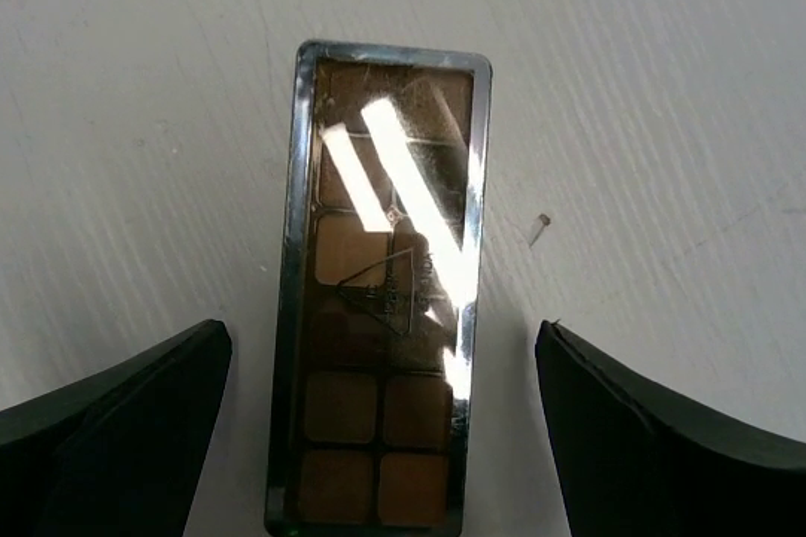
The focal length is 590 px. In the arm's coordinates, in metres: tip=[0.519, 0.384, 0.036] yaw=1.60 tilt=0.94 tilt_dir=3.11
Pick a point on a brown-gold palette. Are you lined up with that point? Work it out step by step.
Brown-gold palette: at (391, 121)
Where the gripper would land, going straight down: (379, 334)
Error right in the image ≈ 0.003 m
Error up in the image ≈ 0.057 m
Image right, in the arm's axes = (cos(yaw), sin(yaw)) = (cos(1.60), sin(1.60)) = (-0.029, 1.000)
Image up, in the arm's axes = (-sin(yaw), cos(yaw)) = (-1.000, -0.029)
Move = error right * image right + error up * image up = 0.003 * (-0.029, 1.000) + 0.057 * (-1.000, -0.029) = (-0.057, 0.001) m
Target = tip + move = (0.519, 0.384) + (-0.057, 0.001) = (0.462, 0.385) m
Length of the move = sqrt((-0.057)^2 + 0.001^2) = 0.057 m
Lined up (within 0.02 m)? 0.057 >= 0.02, so no
